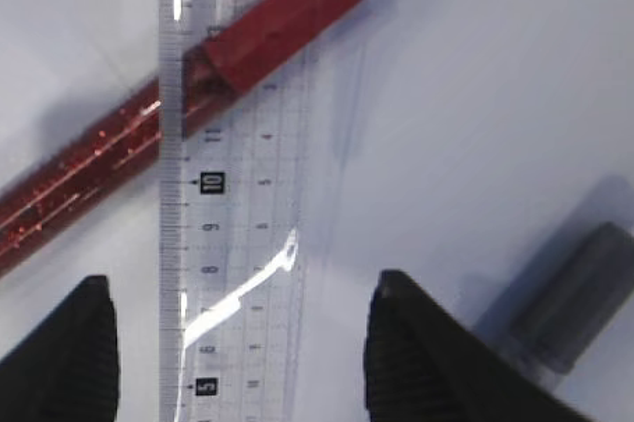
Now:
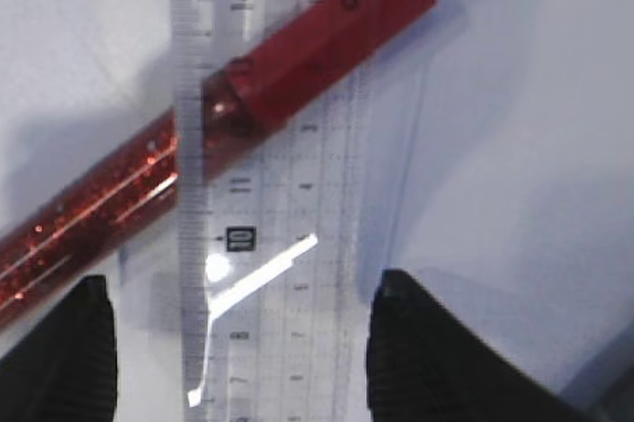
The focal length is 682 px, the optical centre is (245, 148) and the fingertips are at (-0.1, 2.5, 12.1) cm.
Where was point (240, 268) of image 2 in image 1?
[212, 208]
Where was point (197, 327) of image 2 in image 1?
[173, 262]
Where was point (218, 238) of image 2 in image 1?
[193, 182]
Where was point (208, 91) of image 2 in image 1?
[188, 54]
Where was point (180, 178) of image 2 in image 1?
[163, 131]
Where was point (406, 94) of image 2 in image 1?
[349, 69]
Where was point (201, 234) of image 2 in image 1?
[179, 178]
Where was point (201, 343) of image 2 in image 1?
[176, 276]
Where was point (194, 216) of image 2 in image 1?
[173, 162]
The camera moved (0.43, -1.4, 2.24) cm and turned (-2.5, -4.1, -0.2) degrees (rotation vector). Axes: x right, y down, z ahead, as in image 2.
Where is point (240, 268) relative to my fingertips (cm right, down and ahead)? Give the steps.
Match in image 1: (212, 208)
Lens distortion: small
Without the rotation = (212, 208) rotated by (2.5, 4.1, 0.2) degrees = (261, 178)
Disparity in y = 178 - 268 = -90 px
Pixels from centre = 178 - 148 = 30 px
Depth = (focal length * move down - pixels from centre * move ahead) / disparity = (682 * (-1.4) - 30 * 2.24) / (-90) = (-954.8 - 67.2) / (-90) = -1022 / (-90) = 11.4 cm
Right of the camera = (x - centre x) * depth / focal length = (240 - 245) * 11.4 / 682 = -0.1 cm
Down from the camera = (y - centre y) * depth / focal length = (268 - 148) * 11.4 / 682 = 2.0 cm
Offset = (right, down, depth) - fingertips = (-0.1, 2.0, 11.4) - (-0.1, 2.5, 12.1) = (0.0, -0.5, -0.7) cm
Is that point where the fingertips would close? yes
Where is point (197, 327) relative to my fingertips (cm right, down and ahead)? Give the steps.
Match in image 1: (173, 262)
Lens distortion: small
Without the rotation = (173, 262) rotated by (2.5, 4.1, 0.2) degrees = (222, 231)
Disparity in y = 231 - 327 = -96 px
Pixels from centre = 231 - 148 = 83 px
Depth = (focal length * move down - pixels from centre * move ahead) / disparity = (682 * (-1.4) - 83 * 2.24) / (-96) = (-954.8 - 185.92) / (-96) = -1140.72 / (-96) = 11.9 cm
Right of the camera = (x - centre x) * depth / focal length = (197 - 245) * 11.9 / 682 = -0.8 cm
Down from the camera = (y - centre y) * depth / focal length = (327 - 148) * 11.9 / 682 = 3.1 cm
Offset = (right, down, depth) - fingertips = (-0.8, 3.1, 11.9) - (-0.1, 2.5, 12.1) = (-0.7, 0.6, -0.2) cm
Is that point where the fingertips would close? yes
